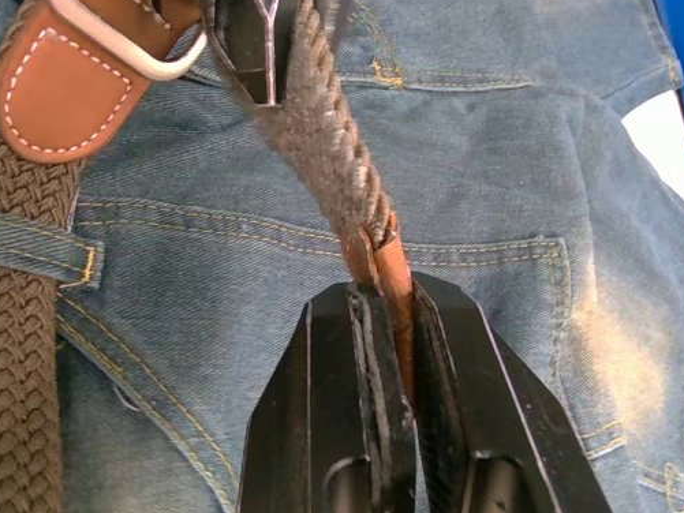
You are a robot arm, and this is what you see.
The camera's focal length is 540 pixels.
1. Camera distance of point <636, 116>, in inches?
roughly 13.7in
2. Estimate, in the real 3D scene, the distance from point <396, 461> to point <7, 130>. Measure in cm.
roughly 10.5cm
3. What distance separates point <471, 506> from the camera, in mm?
roughly 61mm
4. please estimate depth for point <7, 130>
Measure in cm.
roughly 11.2cm
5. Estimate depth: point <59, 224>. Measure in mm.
roughly 133mm
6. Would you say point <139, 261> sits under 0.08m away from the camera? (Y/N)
N
